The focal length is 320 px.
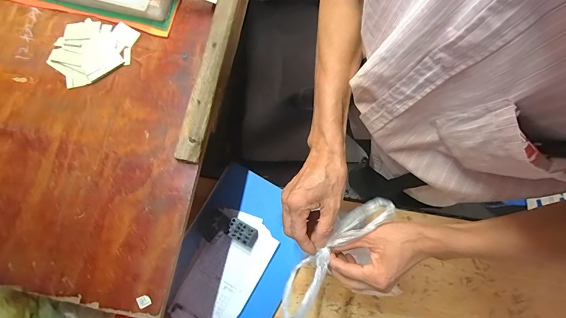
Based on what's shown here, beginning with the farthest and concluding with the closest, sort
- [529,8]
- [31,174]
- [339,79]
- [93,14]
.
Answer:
[93,14]
[31,174]
[339,79]
[529,8]

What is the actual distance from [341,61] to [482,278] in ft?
1.693

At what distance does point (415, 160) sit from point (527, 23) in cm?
23.1

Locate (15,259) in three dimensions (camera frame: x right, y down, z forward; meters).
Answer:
(-0.367, 0.138, 0.433)

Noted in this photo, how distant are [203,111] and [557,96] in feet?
1.278

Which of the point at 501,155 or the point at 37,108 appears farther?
the point at 37,108

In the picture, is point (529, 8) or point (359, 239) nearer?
point (529, 8)

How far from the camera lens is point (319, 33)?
1.357ft

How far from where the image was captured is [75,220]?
44.8 centimetres

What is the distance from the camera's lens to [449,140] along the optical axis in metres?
0.339

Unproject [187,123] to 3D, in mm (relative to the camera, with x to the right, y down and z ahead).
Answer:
(-135, -50, 447)

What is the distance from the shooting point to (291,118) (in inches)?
56.44

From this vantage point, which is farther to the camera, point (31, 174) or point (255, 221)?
point (255, 221)

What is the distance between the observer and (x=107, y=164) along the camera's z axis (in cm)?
46.2

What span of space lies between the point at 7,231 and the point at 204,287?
0.321 meters

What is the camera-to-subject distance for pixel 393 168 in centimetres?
55.8

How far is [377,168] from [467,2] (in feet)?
1.535

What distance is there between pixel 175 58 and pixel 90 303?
0.372 meters

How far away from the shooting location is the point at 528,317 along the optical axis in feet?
1.937

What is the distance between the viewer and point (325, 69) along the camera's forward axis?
1.360 feet

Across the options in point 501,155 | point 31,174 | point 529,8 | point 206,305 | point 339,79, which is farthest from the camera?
point 206,305

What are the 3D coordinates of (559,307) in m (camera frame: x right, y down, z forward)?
(0.520, 0.279, 0.594)

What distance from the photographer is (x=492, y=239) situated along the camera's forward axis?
36.7 centimetres
